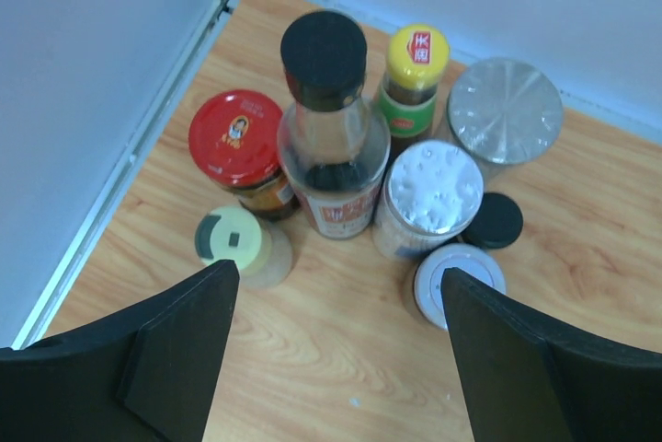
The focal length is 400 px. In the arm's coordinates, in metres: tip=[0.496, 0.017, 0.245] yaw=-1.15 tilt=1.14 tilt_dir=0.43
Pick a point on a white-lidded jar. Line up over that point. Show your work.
White-lidded jar: at (239, 238)
Where the gripper would land: (342, 309)
Offset right in the image ≈ -0.071 m
Offset up in the image ≈ 0.039 m
Image right, in the arm's axes = (cos(yaw), sin(yaw)) = (cos(-1.15), sin(-1.15)) = (0.408, -0.913)
Image up, in the arm's axes = (-sin(yaw), cos(yaw)) = (0.913, 0.408)
Move = offset right * image right + offset up * image up = -0.071 * (0.408, -0.913) + 0.039 * (0.913, 0.408) = (0.007, 0.081) m
Goal = tip + move = (0.496, 0.017) + (0.007, 0.081) = (0.503, 0.098) m
Distance to move = sqrt(0.007^2 + 0.081^2) = 0.081 m
Already lined up (within 0.02 m)? 0.081 >= 0.02, so no
